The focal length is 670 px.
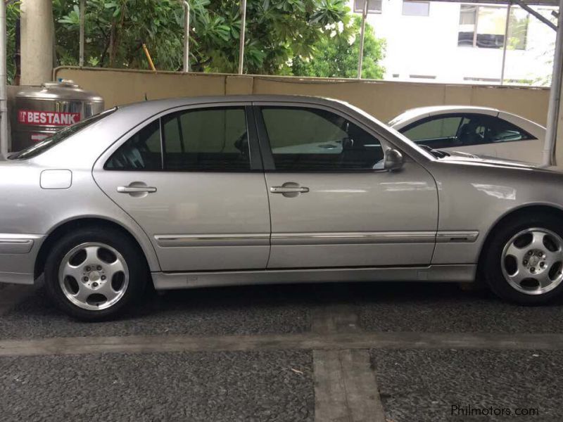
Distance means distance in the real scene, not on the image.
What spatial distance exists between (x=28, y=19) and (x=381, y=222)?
738 centimetres

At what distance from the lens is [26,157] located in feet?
15.3

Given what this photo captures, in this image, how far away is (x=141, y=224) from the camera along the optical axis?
4453 mm

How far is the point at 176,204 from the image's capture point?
4469mm

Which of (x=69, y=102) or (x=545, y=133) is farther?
(x=545, y=133)

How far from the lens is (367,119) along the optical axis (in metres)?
4.79

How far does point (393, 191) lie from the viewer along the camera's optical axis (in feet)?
15.2

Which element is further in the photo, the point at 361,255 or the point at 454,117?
the point at 454,117

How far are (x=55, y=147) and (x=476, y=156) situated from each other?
3427 mm

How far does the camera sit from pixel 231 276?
15.1ft

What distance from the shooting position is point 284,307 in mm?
4898

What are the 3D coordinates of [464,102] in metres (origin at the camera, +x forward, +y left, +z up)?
(11.81, -3.24, 1.92)

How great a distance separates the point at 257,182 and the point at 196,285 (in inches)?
32.6

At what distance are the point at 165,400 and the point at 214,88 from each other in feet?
28.2

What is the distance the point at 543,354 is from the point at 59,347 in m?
2.93

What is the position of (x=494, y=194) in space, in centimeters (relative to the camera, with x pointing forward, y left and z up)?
(471, -150, 12)

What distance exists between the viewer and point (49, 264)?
4.43 m

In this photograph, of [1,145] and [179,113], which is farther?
[1,145]

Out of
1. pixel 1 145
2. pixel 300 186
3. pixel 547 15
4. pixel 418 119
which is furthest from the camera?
pixel 547 15

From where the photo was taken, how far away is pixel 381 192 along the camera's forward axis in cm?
461

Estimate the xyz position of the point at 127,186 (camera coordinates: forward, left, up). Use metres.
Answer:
(4.46, 1.03, 0.16)

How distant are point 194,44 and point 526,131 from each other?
8958 millimetres

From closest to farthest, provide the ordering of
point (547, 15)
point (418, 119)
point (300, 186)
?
point (300, 186), point (418, 119), point (547, 15)
